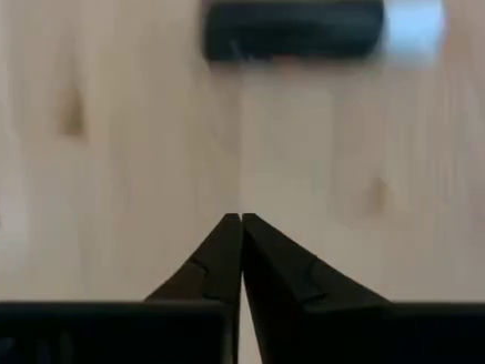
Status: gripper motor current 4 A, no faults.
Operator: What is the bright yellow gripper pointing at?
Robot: The gripper in view is black, not yellow.
Operator: The white cap near (414,27) — how far ahead of the fingertips along the approach axis?
Robot: 83 millimeters
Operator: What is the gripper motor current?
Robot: The gripper motor current is 4 A.
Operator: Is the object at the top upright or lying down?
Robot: It is lying on its side.
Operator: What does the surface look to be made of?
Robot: Wood
Operator: Gripper-frame vertical error to the white cap near (414,27)?
Robot: up: 58 millimeters
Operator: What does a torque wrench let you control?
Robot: How tightly a bolt is turned
